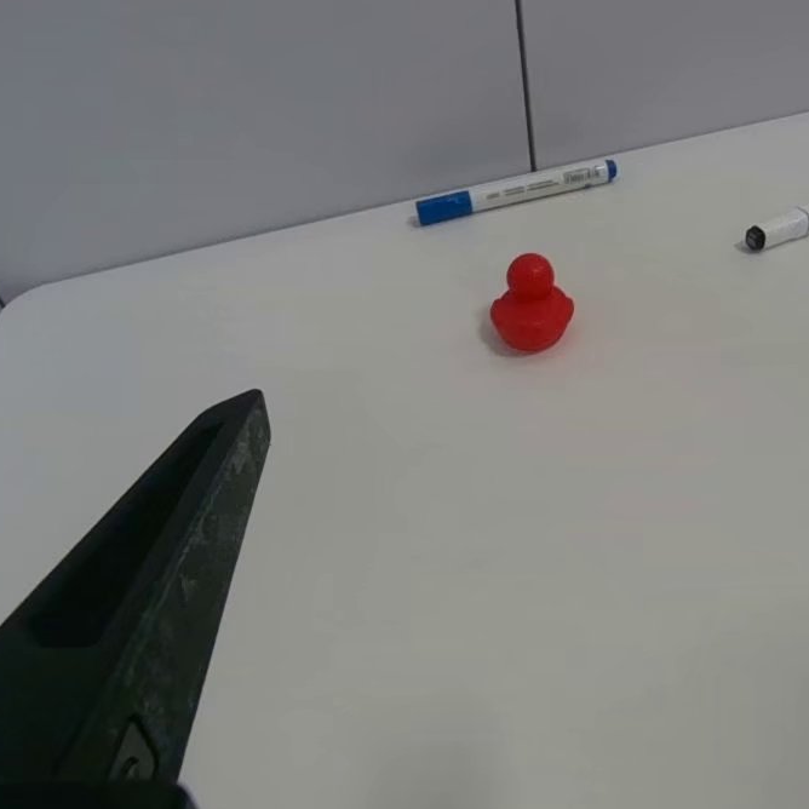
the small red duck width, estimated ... 41 mm
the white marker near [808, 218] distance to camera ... 469 mm
